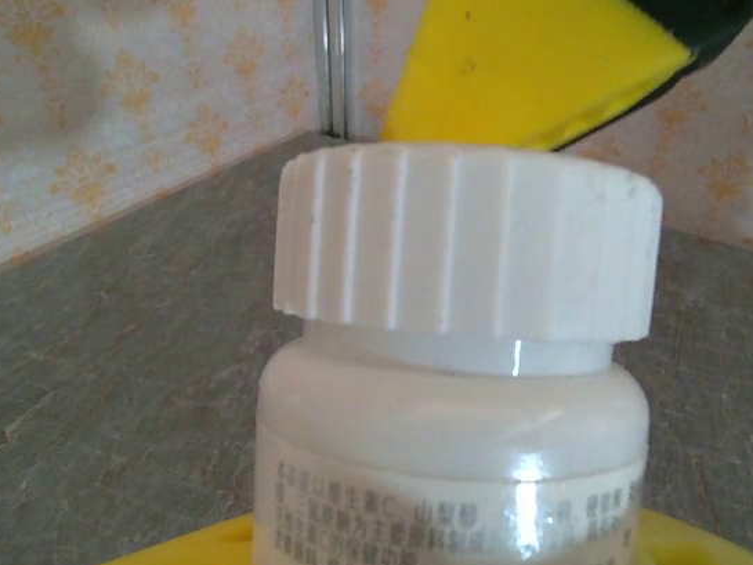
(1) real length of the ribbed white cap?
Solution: 4.6 centimeters.
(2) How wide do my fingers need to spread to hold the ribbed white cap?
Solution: 1.9 centimeters.
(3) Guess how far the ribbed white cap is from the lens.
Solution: 5.4 centimeters.
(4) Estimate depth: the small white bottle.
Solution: 5.4 centimeters.
